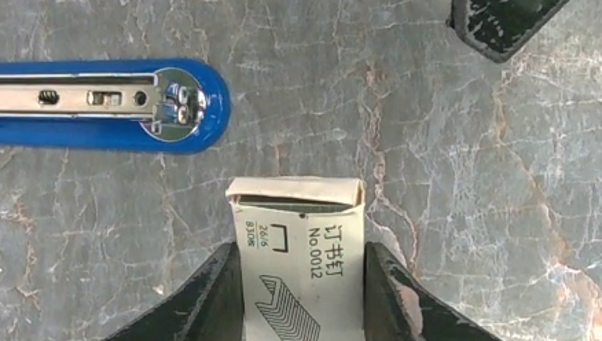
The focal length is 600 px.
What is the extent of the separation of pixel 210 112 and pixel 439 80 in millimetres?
87

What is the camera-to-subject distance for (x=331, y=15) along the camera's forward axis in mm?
229

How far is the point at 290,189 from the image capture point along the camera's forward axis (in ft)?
0.435

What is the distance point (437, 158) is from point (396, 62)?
0.039 m

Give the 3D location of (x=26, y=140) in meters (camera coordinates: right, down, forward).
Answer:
(-0.113, -0.012, 0.246)

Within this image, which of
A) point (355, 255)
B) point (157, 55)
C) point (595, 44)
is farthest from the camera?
point (157, 55)

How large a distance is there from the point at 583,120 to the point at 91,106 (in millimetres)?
178

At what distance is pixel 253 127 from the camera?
0.235m

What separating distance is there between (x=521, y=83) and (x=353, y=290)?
0.120 m

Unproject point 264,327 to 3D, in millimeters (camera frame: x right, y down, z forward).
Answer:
(-9, 38, 145)

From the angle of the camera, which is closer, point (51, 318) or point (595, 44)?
point (595, 44)

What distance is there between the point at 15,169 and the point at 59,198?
2.4cm

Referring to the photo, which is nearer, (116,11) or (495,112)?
(495,112)

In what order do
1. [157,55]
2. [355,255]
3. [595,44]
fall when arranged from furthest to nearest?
[157,55] → [595,44] → [355,255]

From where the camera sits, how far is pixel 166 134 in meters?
0.231

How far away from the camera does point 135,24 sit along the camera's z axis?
0.243 m

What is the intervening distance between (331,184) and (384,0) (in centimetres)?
11.6

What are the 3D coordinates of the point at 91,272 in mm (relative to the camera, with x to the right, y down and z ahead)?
(-87, 43, 248)

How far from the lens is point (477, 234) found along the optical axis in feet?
0.720

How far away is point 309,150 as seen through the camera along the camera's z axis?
0.231 m

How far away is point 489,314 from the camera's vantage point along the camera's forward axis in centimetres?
21.9

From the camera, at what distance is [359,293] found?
137 mm

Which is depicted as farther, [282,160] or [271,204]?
[282,160]
